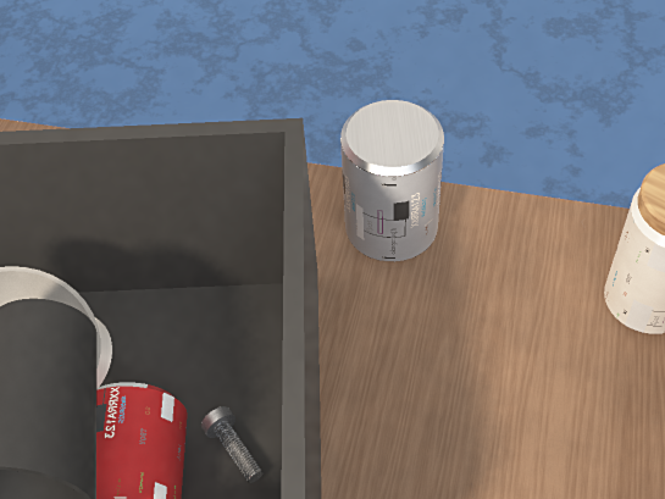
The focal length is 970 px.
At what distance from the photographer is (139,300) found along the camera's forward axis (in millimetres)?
746

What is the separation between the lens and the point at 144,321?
0.734 metres

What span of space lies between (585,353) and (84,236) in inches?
14.59

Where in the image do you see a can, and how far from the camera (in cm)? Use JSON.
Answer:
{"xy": [392, 179], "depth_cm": 67.7}

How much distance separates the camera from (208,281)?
0.745 meters

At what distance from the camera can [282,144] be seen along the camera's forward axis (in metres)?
0.625

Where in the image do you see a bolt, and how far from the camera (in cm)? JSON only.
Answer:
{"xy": [231, 441], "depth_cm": 65.3}

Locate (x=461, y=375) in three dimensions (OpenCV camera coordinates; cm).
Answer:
(9.3, 9.1, 69.8)

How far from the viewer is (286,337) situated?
524 millimetres

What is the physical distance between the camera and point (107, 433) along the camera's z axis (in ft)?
1.965

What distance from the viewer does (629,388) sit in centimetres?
68.5

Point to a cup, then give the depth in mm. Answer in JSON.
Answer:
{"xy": [23, 430], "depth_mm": 484}

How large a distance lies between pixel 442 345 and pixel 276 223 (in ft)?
0.498

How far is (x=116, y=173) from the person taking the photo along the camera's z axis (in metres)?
0.644

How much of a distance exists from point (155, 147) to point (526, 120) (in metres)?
1.293

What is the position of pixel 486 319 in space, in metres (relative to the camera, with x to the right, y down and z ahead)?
(0.115, 0.052, 0.725)
